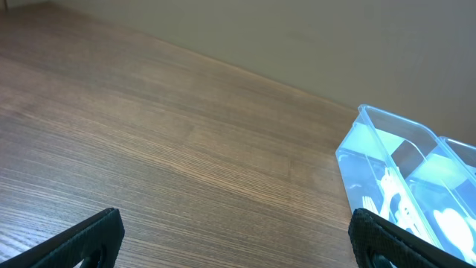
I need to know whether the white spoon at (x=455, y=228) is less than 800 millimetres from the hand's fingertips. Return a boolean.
True

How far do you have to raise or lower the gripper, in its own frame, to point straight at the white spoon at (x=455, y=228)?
Down 202 millimetres

